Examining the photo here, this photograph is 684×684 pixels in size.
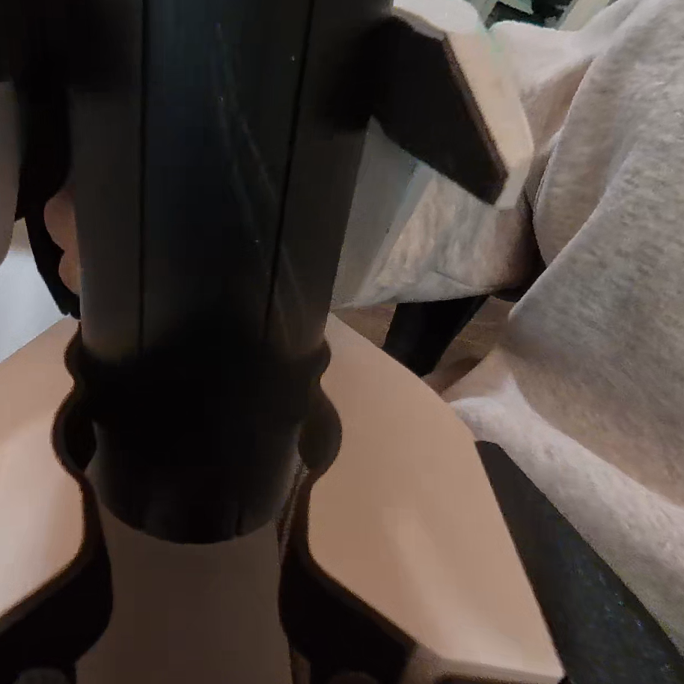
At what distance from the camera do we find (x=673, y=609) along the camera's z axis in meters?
0.177

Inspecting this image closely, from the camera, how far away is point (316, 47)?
0.253 feet

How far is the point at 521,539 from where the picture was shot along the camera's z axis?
0.082 m

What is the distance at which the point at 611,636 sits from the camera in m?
0.072

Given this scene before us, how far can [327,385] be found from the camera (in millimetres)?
105

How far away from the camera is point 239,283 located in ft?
0.293

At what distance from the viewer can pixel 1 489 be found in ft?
0.240
